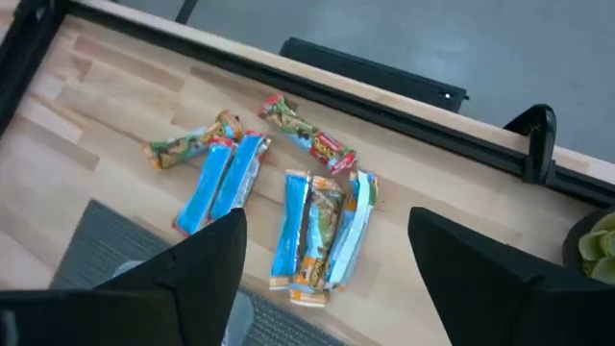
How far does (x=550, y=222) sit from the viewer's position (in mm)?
303

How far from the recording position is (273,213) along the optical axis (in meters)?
0.374

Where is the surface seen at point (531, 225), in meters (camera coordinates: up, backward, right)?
(-0.053, -0.306, 0.224)

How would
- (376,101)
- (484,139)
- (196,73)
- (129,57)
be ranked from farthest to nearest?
(129,57)
(196,73)
(376,101)
(484,139)

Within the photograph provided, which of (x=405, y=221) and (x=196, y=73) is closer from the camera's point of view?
(x=405, y=221)

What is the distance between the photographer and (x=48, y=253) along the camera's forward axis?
443 millimetres

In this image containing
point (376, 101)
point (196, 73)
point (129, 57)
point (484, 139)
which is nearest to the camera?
point (484, 139)

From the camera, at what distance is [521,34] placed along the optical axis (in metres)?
1.135

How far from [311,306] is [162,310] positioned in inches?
11.89

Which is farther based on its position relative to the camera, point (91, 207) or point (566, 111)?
point (566, 111)

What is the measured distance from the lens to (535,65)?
110.1cm

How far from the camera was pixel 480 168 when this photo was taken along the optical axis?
0.327 metres

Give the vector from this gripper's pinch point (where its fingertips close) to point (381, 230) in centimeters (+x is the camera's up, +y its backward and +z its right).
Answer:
(-4.5, -23.2, 7.2)

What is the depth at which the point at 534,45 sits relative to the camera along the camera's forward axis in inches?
43.92

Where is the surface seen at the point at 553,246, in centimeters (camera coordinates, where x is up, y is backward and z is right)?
(-7.2, -29.9, 23.9)

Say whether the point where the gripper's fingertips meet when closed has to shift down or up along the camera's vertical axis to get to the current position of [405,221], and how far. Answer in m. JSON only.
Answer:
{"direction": "down", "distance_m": 0.035}

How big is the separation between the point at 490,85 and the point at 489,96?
0.148 feet

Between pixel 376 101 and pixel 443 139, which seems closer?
pixel 443 139

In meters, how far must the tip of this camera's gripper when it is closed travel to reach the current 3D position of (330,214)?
0.231

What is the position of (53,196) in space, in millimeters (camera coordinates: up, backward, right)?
(-37, -459, -374)

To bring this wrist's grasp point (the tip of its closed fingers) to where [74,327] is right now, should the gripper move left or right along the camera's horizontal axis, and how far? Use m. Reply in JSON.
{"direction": "left", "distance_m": 0.036}

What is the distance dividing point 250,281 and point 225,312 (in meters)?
0.299

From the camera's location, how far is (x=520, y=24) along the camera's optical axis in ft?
3.751

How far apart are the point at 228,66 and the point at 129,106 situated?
0.547ft

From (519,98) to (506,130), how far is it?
942mm

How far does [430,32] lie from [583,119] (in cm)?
60.3

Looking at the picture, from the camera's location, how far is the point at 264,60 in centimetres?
40.1
